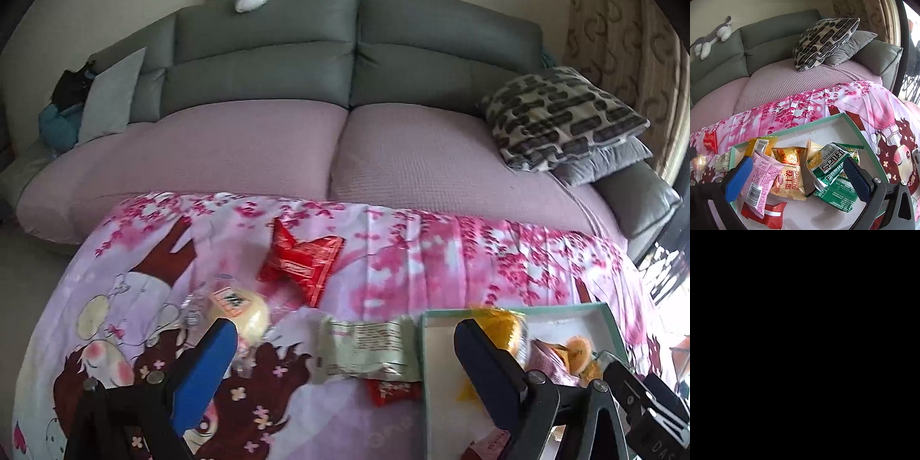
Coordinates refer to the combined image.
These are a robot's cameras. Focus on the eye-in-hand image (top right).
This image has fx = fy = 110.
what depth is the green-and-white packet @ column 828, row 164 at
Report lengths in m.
~0.14 meters

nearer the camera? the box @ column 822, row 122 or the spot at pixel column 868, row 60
the box @ column 822, row 122

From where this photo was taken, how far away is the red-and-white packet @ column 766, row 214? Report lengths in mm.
~112 millimeters

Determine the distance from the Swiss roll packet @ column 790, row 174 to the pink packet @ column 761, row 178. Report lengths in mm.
~48 millimeters

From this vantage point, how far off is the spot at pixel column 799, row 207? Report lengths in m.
~0.14 meters

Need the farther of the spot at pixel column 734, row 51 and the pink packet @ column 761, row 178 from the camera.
the spot at pixel column 734, row 51

